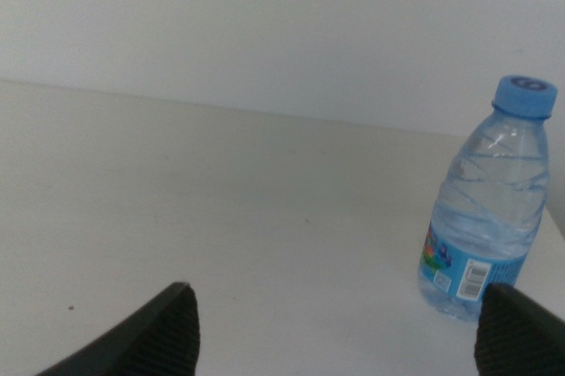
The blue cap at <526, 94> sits 19.1 centimeters from the gripper's fingertips.
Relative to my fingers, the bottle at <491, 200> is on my right.
